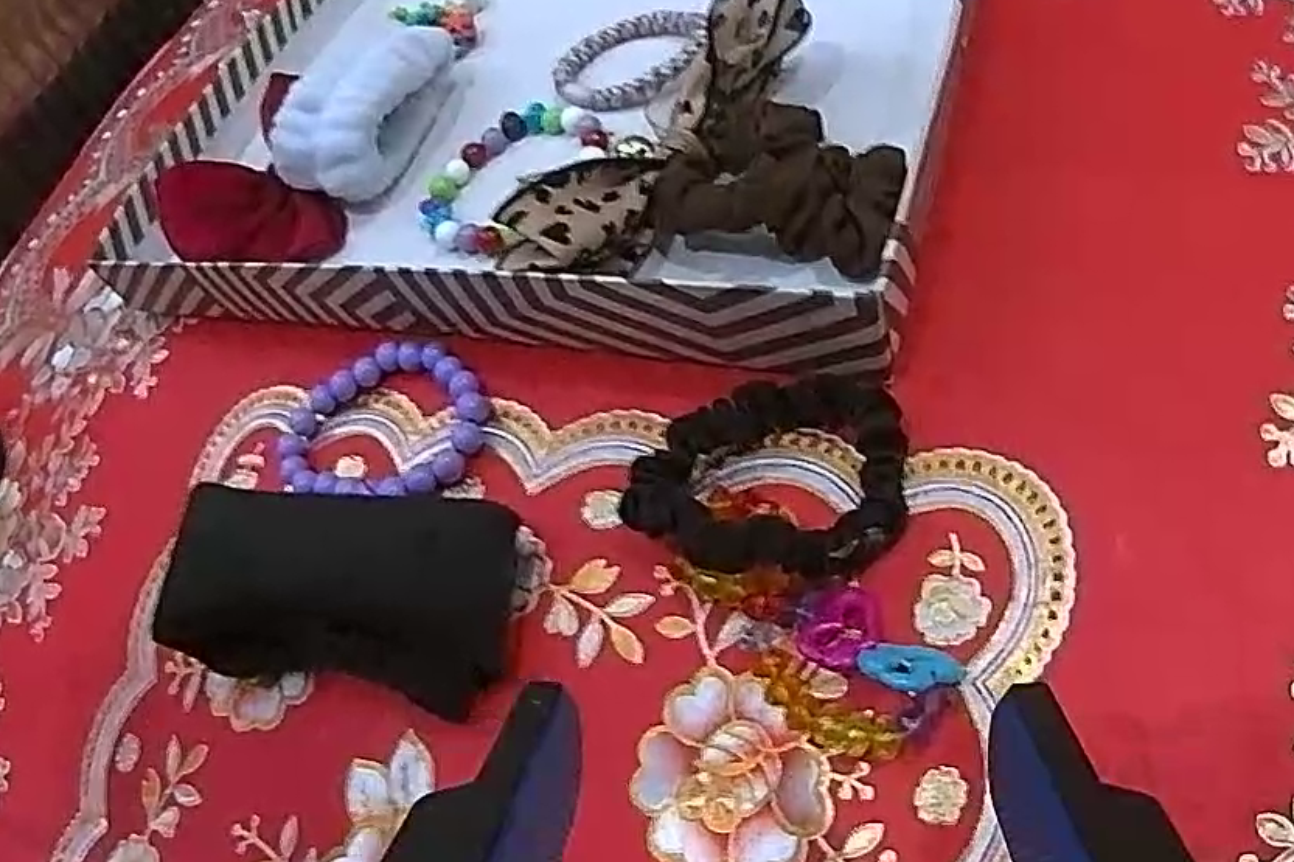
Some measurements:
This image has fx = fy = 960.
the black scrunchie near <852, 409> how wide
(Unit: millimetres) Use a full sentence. Width-wise, the black scrunchie near <852, 409> comes in at 66 mm.
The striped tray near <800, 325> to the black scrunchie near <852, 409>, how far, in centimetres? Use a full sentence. The distance from the striped tray near <800, 325> to the black scrunchie near <852, 409> is 2.4 cm.
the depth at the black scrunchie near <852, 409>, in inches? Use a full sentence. The range from the camera to the black scrunchie near <852, 409> is 9.1 in.
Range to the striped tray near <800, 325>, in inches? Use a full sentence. The striped tray near <800, 325> lies at roughly 9.0 in from the camera.
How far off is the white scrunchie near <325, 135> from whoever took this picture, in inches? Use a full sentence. The distance between the lens and the white scrunchie near <325, 135> is 11.9 in.
